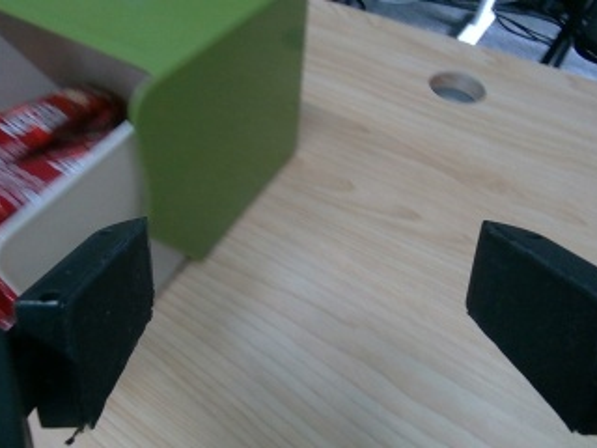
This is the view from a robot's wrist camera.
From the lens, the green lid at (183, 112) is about 16.7 cm away.
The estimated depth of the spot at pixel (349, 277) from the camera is 24.7 cm.
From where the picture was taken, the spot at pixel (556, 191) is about 30.5 cm away.
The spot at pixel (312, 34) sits 42.3 cm from the camera.
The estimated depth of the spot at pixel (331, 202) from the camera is 28.2 cm.
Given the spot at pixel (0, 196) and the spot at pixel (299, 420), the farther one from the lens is the spot at pixel (299, 420).
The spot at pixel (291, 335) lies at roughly 22.2 cm from the camera.
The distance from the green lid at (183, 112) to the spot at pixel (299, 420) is 15.3 cm.
